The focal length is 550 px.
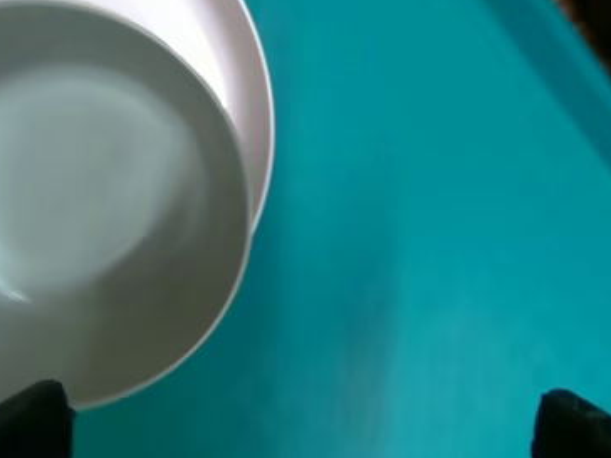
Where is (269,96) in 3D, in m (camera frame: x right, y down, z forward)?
(-0.013, -0.047, 0.191)

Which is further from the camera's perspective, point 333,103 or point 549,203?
point 549,203

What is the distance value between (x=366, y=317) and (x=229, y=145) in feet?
0.322

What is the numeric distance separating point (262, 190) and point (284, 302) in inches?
2.09

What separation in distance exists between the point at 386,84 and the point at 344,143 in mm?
29

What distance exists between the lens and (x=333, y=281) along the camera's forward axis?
0.227 metres

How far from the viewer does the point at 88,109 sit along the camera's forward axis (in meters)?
0.195

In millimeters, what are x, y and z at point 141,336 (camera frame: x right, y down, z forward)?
(-55, 36, 185)

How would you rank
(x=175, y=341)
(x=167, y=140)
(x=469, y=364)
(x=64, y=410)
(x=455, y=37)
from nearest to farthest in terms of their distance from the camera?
(x=64, y=410)
(x=175, y=341)
(x=167, y=140)
(x=455, y=37)
(x=469, y=364)

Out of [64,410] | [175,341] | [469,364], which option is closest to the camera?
[64,410]

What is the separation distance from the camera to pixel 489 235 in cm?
23.6

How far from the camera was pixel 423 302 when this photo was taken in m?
0.235

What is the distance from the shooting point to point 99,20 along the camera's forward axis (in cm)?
15.6

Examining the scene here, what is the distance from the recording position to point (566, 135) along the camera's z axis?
0.235m

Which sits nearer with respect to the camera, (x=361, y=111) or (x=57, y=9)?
(x=57, y=9)

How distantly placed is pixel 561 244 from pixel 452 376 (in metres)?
0.076

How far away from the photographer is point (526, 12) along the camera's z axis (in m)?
0.213

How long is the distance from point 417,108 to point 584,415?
0.526 ft

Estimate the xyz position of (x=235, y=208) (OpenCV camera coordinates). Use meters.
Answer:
(-0.023, -0.007, 0.178)

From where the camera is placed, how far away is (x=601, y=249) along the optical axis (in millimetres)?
246

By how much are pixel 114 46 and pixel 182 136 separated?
40 millimetres

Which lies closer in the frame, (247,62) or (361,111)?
(247,62)

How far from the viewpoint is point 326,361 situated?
0.760 feet
